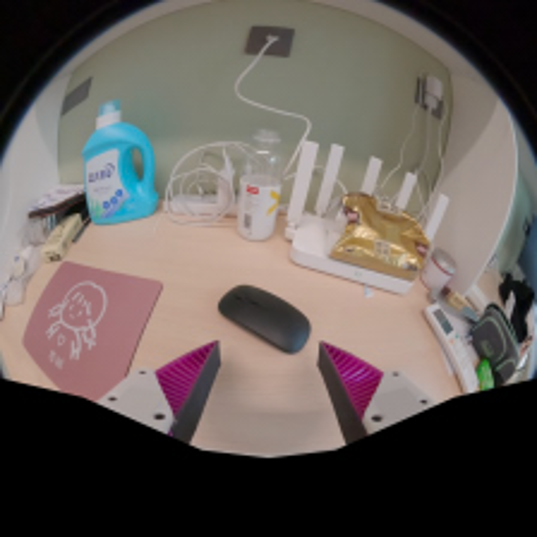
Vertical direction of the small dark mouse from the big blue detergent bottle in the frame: down
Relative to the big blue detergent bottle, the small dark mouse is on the right in the image.
